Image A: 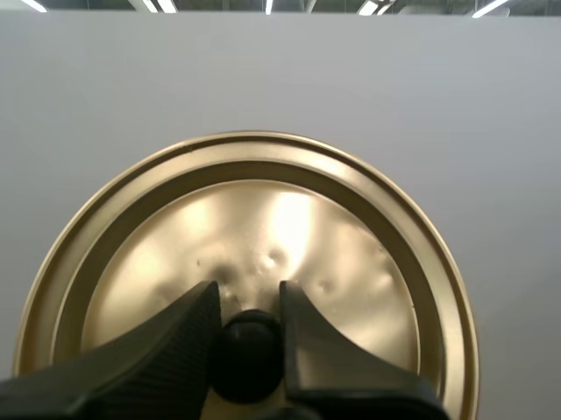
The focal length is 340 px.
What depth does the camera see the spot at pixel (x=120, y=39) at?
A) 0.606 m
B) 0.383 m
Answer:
B
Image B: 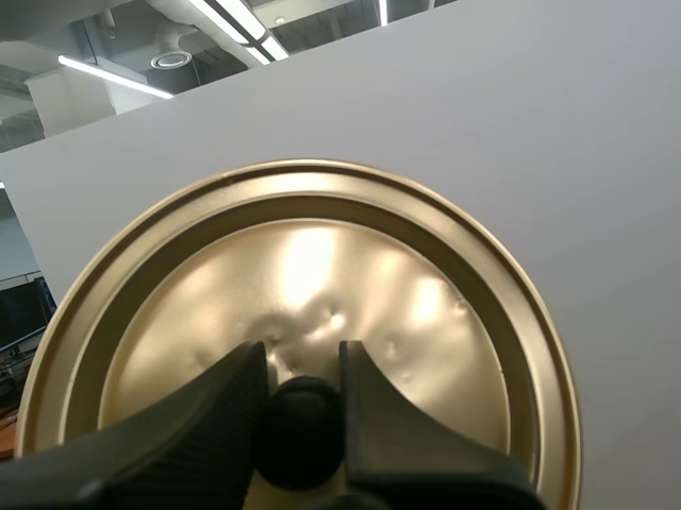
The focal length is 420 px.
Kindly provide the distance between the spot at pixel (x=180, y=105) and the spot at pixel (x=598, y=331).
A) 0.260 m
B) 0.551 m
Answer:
B
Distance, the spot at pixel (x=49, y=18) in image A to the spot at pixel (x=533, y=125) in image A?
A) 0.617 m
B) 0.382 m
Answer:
A
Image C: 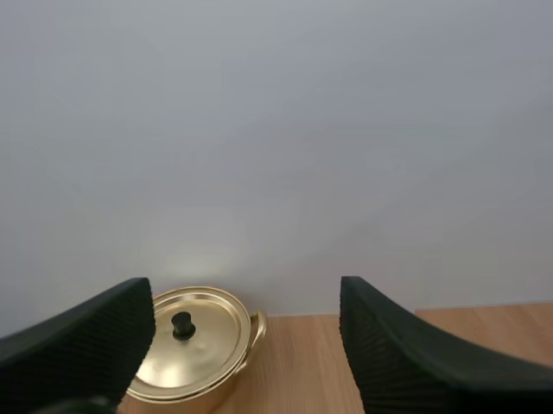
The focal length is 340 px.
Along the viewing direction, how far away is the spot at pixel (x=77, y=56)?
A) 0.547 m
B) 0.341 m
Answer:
B
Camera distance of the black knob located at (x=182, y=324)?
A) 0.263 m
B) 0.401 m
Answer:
B
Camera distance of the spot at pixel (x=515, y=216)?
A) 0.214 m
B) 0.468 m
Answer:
B
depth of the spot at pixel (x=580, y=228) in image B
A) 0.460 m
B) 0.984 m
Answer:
A
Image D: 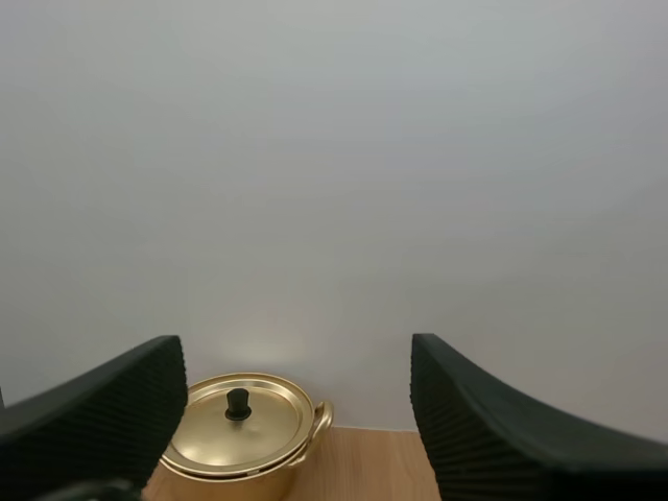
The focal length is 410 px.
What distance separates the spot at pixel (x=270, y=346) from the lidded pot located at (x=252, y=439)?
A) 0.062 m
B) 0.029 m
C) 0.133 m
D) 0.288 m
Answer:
C
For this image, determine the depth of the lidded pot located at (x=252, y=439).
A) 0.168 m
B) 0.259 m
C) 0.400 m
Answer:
C
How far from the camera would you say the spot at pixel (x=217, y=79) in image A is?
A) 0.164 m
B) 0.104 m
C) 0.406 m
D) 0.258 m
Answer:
C
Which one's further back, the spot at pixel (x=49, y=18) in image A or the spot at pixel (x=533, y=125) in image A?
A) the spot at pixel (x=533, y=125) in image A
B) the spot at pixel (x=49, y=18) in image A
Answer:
A
